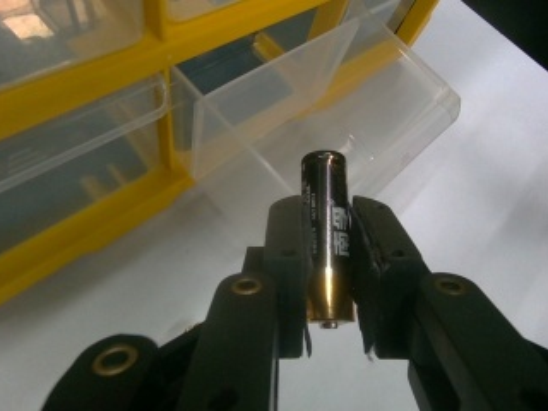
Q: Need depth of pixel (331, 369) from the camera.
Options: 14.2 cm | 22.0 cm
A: 22.0 cm
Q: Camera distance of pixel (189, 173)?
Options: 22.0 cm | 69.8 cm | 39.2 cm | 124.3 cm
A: 22.0 cm
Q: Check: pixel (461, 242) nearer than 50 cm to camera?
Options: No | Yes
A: Yes
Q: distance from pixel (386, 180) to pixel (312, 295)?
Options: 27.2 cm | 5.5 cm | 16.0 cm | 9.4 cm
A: 9.4 cm
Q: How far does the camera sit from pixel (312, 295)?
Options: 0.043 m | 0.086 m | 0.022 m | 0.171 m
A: 0.086 m
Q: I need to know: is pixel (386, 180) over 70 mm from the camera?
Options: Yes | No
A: Yes
